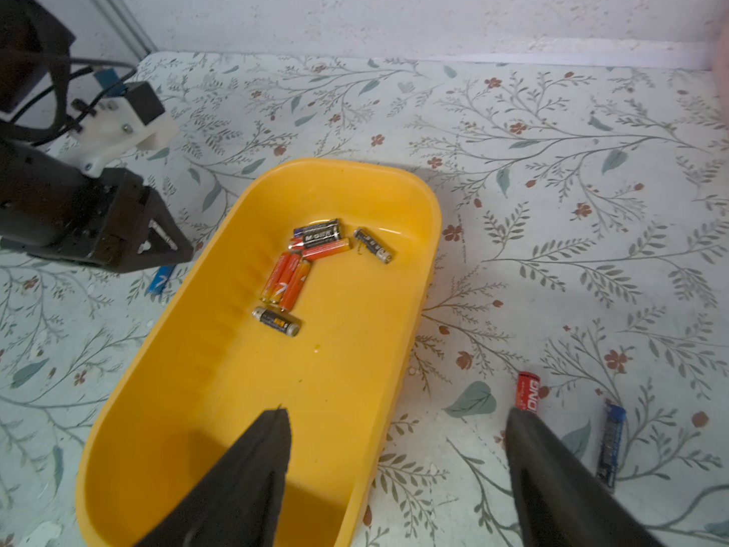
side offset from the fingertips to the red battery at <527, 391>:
8.1 cm to the right
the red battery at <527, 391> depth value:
21.0 cm
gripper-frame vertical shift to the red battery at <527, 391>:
8.4 cm down
